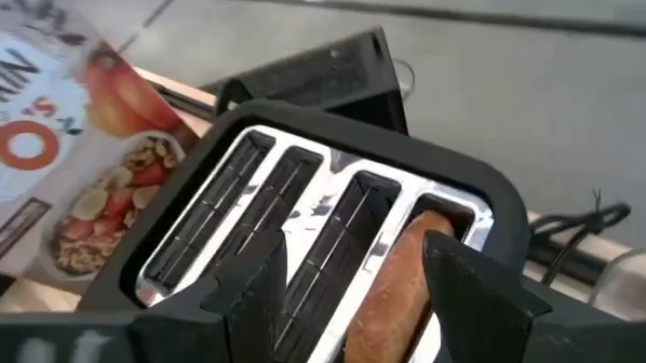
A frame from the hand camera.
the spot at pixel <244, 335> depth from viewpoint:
2.7 inches
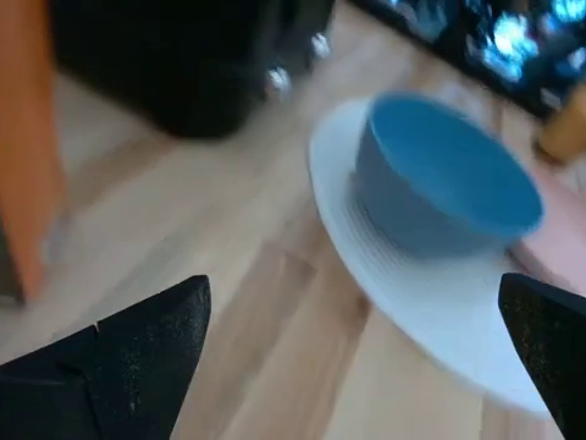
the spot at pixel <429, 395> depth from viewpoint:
9.1 inches
